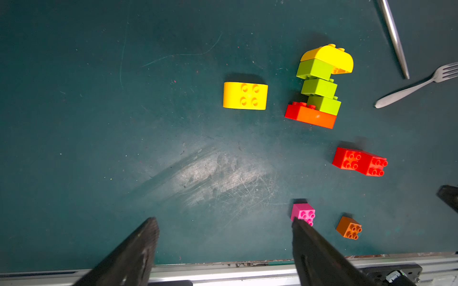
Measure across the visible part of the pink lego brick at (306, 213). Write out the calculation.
True size ~ 4.0 cm
Edges: (292, 210), (315, 216)
Size in the image = sqrt((315 - 292)**2 + (216 - 210)**2) = 24 px
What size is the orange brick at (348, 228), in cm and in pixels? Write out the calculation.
True size ~ 3.8 cm
Edges: (345, 237), (353, 219)
Size in the image = sqrt((353 - 345)**2 + (237 - 219)**2) = 20 px
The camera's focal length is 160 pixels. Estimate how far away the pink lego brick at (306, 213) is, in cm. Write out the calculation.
Distance from the camera = focal length * true size / size in the image = 160 * 4.0 / 24 = 26.7 cm
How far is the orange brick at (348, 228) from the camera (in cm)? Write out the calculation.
Distance from the camera = focal length * true size / size in the image = 160 * 3.8 / 20 = 30.4 cm
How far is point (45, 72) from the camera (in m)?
0.179
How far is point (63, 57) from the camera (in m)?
0.179
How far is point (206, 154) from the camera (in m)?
0.240
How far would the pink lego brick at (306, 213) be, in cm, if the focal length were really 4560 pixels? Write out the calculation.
Distance from the camera = focal length * true size / size in the image = 4560 * 4.0 / 24 = 760.0 cm
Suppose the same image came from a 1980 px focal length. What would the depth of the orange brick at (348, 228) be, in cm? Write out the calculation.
Distance from the camera = focal length * true size / size in the image = 1980 * 3.8 / 20 = 376.2 cm
